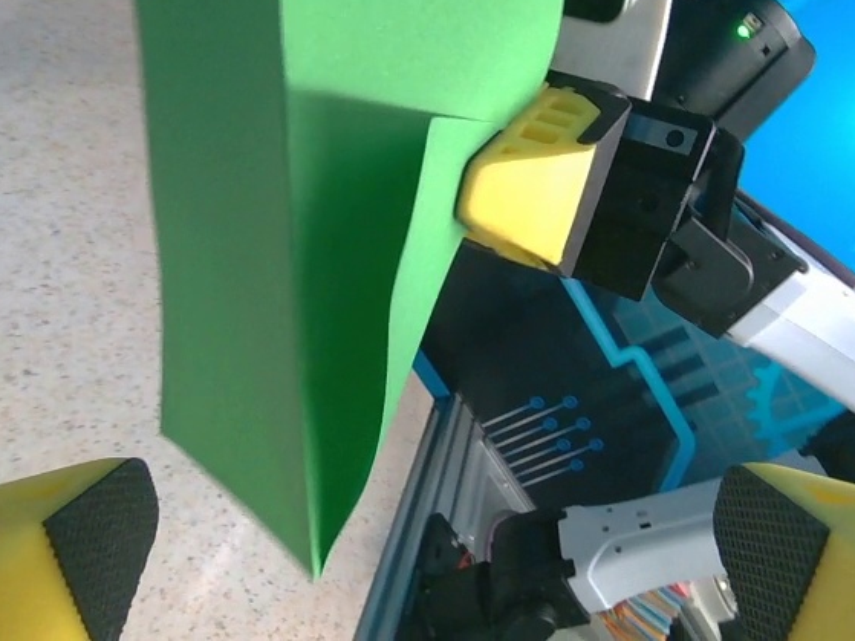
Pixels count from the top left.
right of the claw: the thin bright green paper sheet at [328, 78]? Return a boolean. false
To line the tool tip up with the thin bright green paper sheet, do you move up or down in the image? up
From the tips of the fingers, how far forward along the approach axis is the thin bright green paper sheet? about 3.5 cm
